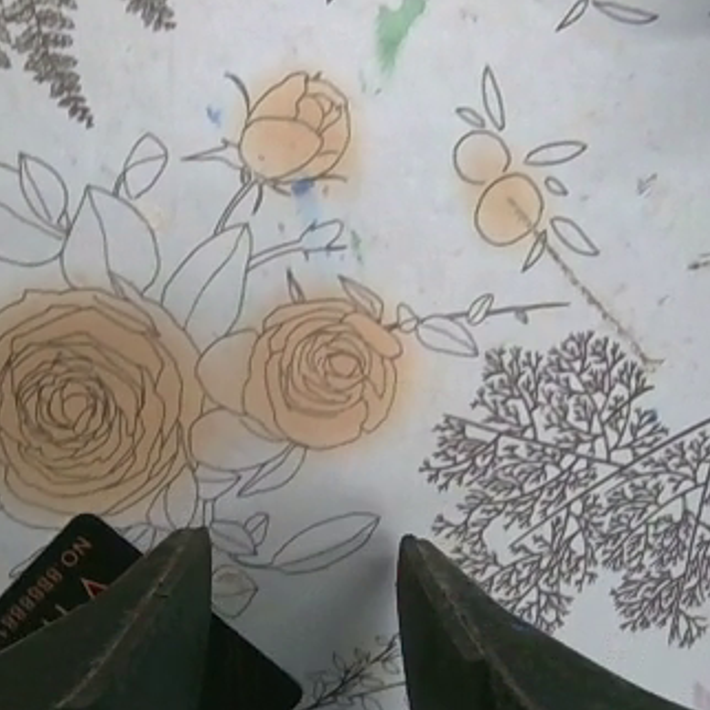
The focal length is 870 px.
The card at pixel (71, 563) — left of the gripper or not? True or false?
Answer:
True
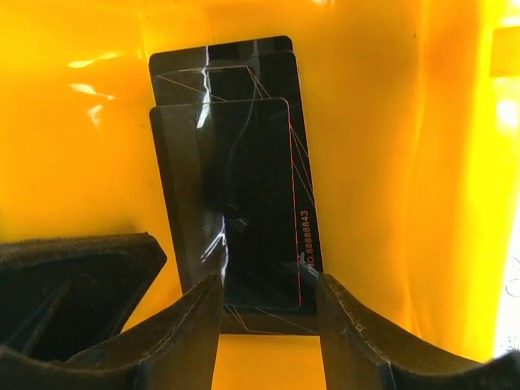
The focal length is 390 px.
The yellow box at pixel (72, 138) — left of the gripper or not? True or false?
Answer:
True
